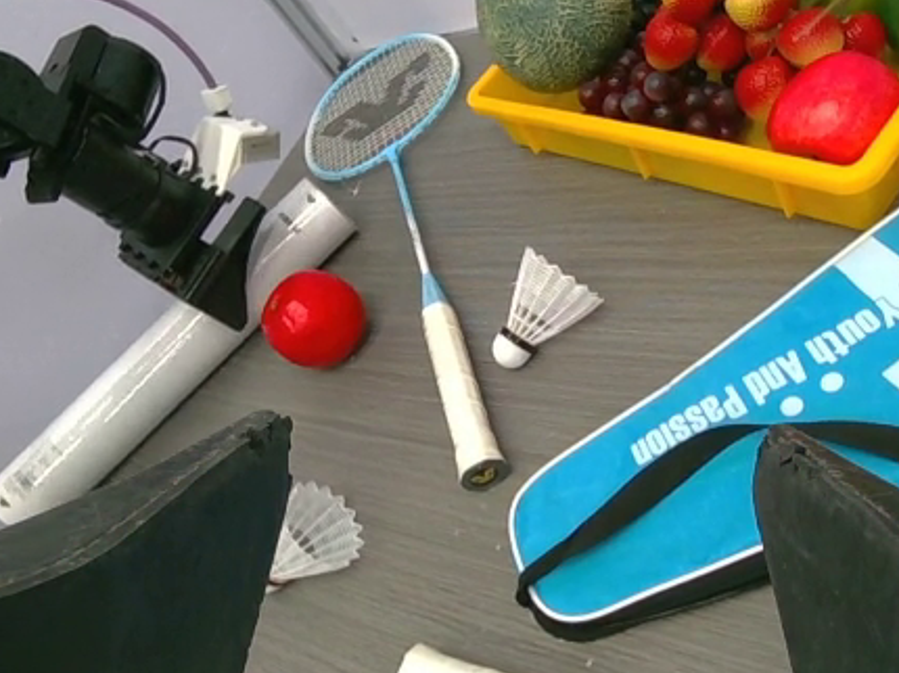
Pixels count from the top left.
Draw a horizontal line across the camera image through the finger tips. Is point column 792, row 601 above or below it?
Point column 792, row 601 appears below the finger tips in the camera image.
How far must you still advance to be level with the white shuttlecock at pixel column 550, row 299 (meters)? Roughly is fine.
Looks like 0.28 meters.
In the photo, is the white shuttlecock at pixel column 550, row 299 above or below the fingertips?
In the photo, the white shuttlecock at pixel column 550, row 299 is above the fingertips.
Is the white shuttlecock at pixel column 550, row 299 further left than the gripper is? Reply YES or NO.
NO
